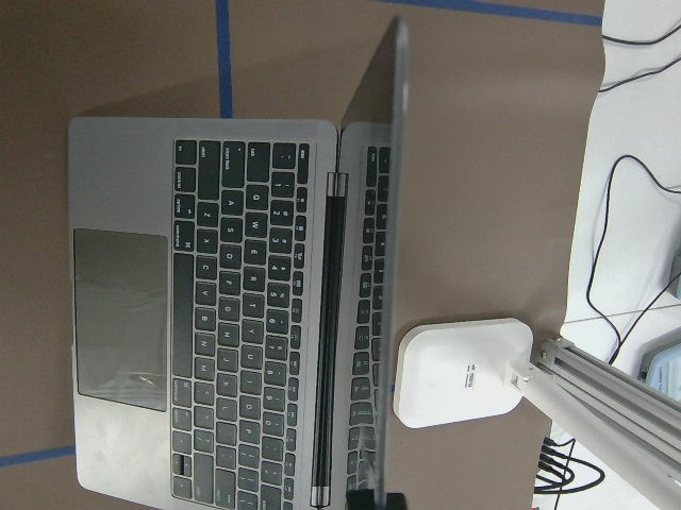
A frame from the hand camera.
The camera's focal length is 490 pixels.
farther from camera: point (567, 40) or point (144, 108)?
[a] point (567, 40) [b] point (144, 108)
a
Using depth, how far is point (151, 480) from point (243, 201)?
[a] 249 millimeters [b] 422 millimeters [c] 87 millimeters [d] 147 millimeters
a
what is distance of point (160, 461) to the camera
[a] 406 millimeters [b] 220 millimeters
a
